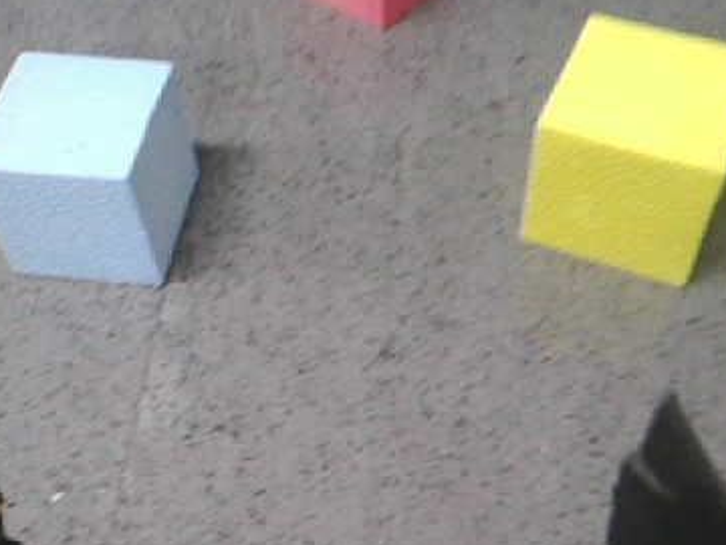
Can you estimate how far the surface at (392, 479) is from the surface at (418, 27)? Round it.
23 cm
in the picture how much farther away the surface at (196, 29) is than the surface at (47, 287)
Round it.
9 cm
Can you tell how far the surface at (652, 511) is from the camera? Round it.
10 cm
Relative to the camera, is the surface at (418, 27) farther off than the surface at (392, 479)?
yep
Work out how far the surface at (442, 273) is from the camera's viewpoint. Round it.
37 cm
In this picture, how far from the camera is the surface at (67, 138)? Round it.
33 cm
